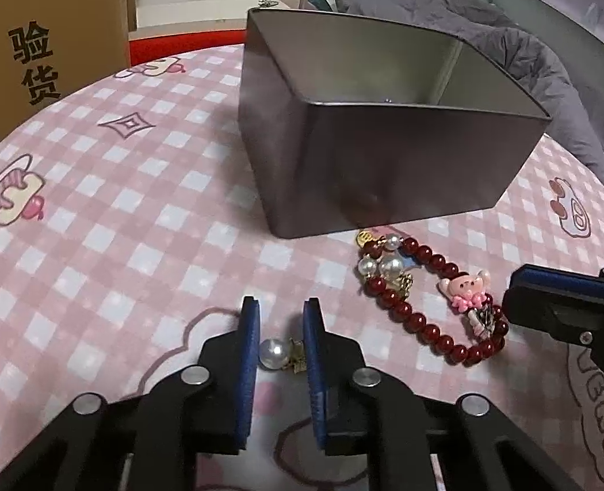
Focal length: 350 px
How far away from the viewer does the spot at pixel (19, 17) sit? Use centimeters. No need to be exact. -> 46 centimeters.
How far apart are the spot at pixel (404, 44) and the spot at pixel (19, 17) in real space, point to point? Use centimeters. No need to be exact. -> Somewhere around 81 centimeters.
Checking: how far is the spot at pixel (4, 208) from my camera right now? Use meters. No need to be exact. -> The camera is 0.13 meters from the spot at pixel (4, 208).
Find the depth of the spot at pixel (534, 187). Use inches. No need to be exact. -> 9 inches, roughly.
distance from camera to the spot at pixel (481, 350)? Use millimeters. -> Around 130 millimeters.
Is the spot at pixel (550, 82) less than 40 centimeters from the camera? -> No.
